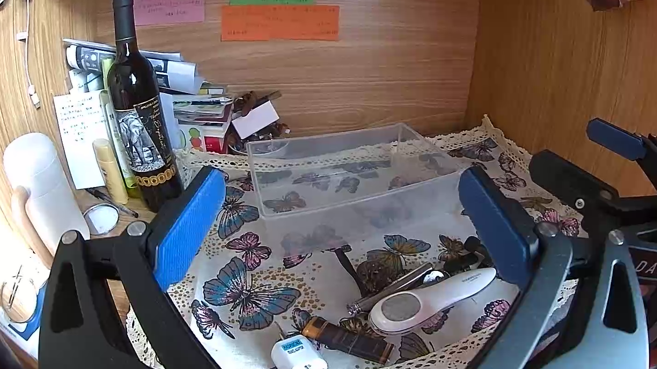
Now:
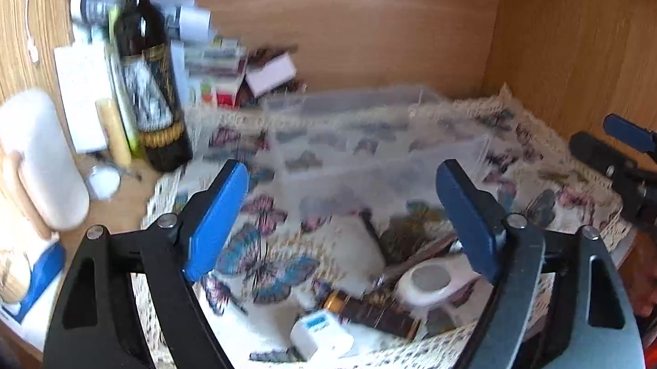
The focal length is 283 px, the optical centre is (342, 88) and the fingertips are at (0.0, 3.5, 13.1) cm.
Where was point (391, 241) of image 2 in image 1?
[366, 273]
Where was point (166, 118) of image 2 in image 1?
[158, 160]
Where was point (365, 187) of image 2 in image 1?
[345, 224]
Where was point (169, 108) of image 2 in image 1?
[161, 152]
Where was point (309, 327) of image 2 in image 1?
[286, 349]
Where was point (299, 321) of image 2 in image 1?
[277, 343]
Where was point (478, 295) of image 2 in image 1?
[453, 322]
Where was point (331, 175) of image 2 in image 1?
[313, 213]
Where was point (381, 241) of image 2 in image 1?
[357, 274]
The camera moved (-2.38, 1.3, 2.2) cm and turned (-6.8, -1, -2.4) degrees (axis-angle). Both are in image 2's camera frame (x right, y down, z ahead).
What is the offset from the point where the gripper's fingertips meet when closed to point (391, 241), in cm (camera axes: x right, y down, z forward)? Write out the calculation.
Match in image 1: (366, 273)
Lens distortion: too large to triangulate
Estimated depth: about 24.1 cm
Right of the camera: about 4.7 cm
Down from the camera: about 14.7 cm
Offset = (right, down, depth) - fingertips = (4.7, 14.7, 24.1) - (0.0, 3.5, 13.1) = (4.7, 11.2, 11.0) cm
Would closing now pinch that exact spot? no
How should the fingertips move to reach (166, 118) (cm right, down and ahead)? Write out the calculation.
Match in image 1: (158, 160)
Lens distortion: too large to triangulate
Estimated depth: about 28.4 cm
Right of the camera: about -20.6 cm
Down from the camera: about 3.4 cm
Offset = (right, down, depth) - fingertips = (-20.6, 3.4, 28.4) - (0.0, 3.5, 13.1) = (-20.6, -0.1, 15.3) cm
Would closing now pinch that exact spot? no
